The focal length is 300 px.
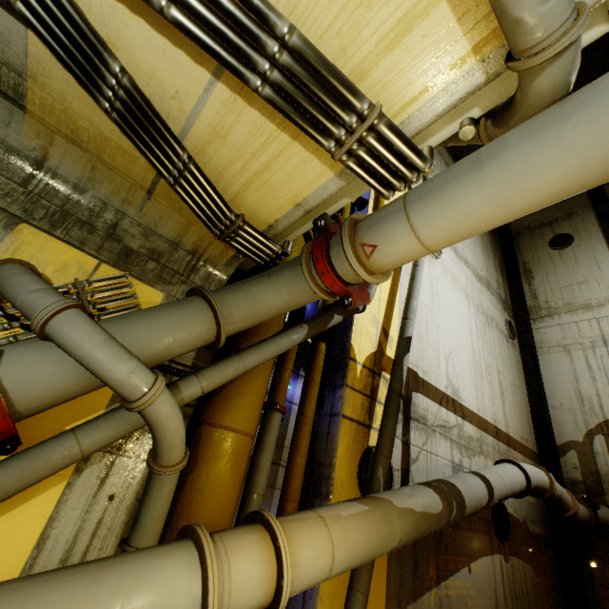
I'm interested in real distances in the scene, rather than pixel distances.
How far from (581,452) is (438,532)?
742 cm

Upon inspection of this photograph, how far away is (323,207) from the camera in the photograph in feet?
9.57

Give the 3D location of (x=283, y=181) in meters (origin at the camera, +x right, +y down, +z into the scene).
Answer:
(-0.18, -1.06, 2.63)

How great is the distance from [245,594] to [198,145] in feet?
10.6

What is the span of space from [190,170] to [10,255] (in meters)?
1.67

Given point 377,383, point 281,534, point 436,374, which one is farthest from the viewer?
point 436,374

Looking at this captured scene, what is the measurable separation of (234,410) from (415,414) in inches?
160

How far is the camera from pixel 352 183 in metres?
2.63

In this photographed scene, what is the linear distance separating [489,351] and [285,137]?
9.83 m

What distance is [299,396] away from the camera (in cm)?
472

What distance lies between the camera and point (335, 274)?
2.63 metres

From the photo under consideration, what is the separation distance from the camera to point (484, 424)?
25.8 feet

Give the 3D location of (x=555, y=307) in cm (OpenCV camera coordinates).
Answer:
(975, 13, 1184)

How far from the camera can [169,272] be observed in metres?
3.43

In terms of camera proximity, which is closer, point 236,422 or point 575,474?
point 236,422

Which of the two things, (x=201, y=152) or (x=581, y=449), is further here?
(x=581, y=449)

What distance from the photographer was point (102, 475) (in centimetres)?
256

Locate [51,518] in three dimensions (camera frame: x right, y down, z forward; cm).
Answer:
(-191, 161, 230)

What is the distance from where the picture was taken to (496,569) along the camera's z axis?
20.7ft

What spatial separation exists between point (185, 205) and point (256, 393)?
85.0 inches

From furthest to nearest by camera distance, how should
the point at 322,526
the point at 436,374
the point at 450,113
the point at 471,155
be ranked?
the point at 436,374
the point at 322,526
the point at 450,113
the point at 471,155

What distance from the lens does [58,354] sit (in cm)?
201

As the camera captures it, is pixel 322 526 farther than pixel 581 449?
No
